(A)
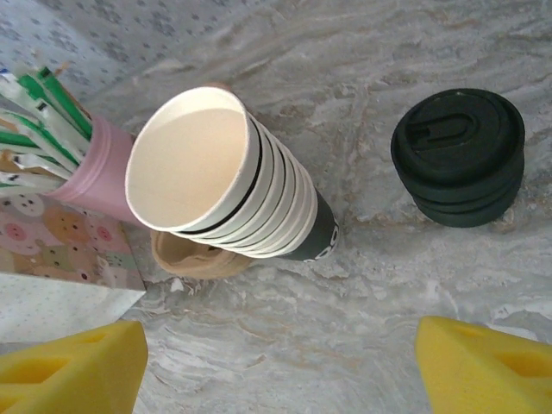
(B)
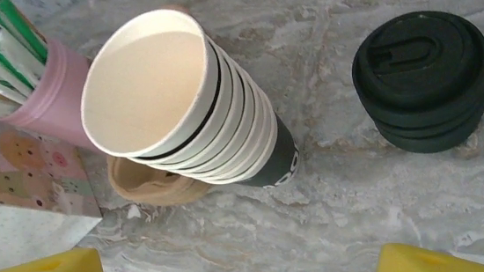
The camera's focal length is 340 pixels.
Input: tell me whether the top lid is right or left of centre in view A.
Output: right
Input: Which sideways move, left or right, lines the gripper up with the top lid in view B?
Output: right
